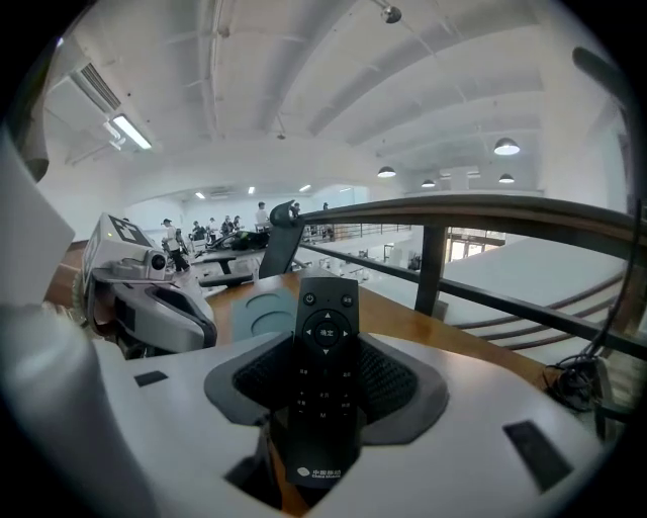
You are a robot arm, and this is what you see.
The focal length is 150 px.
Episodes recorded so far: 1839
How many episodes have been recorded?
So far, 1839 episodes have been recorded.
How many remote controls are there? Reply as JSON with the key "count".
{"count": 1}
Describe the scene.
A wide-angle view shows a gripper in the foreground, with a wooden surface and a dark railing beyond it. The space is a large, bright white hall with hanging lamps and a curved-looking ceiling. Several people and some equipment are visible in the background on the left.
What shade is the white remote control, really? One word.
Black
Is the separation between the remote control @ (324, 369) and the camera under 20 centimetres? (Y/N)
Y
